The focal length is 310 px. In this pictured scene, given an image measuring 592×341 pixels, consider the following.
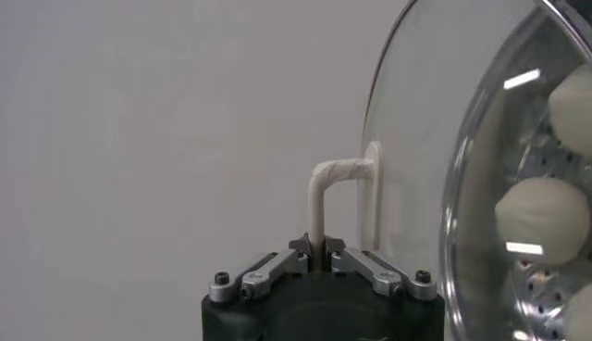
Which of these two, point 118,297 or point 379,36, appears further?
point 379,36

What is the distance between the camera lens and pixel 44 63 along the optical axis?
1.707 feet

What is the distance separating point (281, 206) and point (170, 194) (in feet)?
0.59

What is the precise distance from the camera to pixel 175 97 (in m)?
0.51

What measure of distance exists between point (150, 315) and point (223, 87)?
381mm

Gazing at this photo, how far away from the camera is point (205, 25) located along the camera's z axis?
1.777ft

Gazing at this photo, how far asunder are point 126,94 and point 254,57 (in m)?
0.23

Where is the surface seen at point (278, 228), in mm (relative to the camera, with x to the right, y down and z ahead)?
(-30, 91, 491)

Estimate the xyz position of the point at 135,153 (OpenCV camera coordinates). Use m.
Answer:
(-0.264, -0.030, 0.494)

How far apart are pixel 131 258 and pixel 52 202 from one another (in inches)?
6.31

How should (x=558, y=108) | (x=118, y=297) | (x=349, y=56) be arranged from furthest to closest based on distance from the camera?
1. (x=349, y=56)
2. (x=118, y=297)
3. (x=558, y=108)

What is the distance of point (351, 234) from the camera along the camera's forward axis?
0.51m

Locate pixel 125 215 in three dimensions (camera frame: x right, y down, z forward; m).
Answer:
(-0.273, 0.069, 0.480)

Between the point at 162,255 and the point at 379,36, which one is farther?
the point at 379,36

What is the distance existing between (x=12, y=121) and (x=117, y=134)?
0.592 feet

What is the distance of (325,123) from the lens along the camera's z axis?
52.5cm

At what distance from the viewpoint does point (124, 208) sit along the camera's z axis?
48.1 centimetres

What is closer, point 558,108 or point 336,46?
point 558,108

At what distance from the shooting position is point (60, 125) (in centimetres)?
49.9

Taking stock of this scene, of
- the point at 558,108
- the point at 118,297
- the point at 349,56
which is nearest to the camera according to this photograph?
the point at 558,108

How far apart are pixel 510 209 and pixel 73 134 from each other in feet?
2.00

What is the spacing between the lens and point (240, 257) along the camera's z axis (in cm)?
48.1

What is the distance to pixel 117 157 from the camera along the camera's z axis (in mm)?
492
